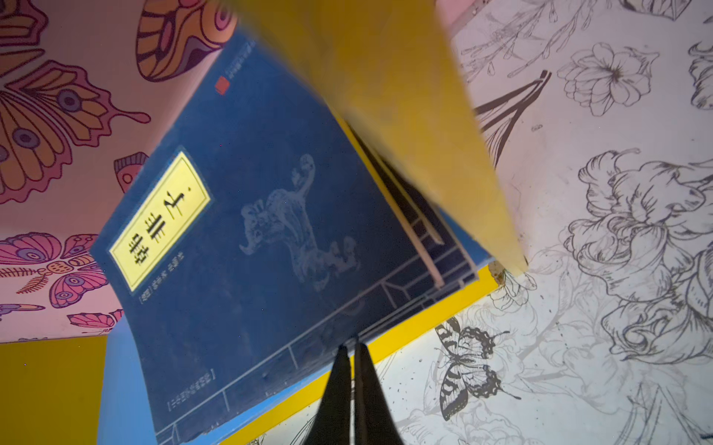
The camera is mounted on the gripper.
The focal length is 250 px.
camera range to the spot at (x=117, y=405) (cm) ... 30.5
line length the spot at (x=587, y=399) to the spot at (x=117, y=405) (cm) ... 47.7
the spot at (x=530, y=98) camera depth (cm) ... 24.2
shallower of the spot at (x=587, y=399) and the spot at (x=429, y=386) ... spot at (x=587, y=399)
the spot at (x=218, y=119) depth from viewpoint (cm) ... 12.1
